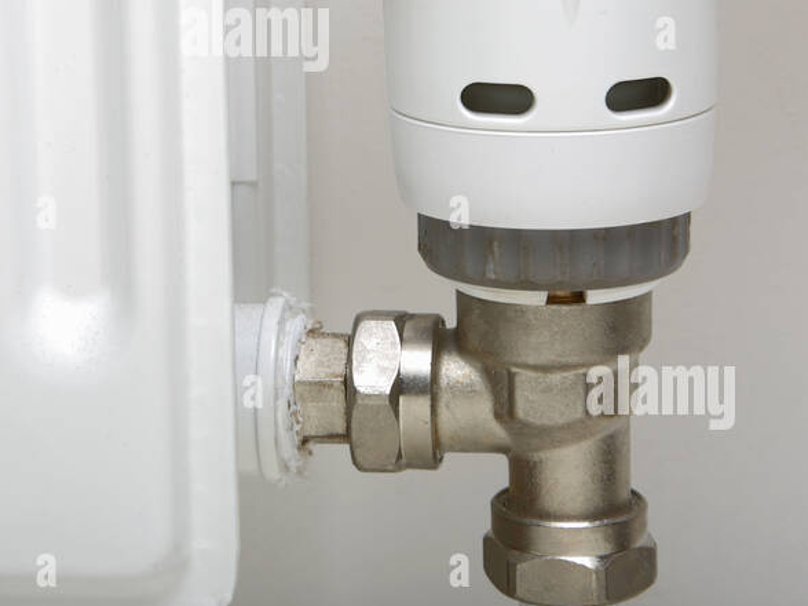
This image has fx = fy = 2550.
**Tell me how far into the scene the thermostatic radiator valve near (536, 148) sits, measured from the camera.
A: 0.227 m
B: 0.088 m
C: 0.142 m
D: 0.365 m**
D

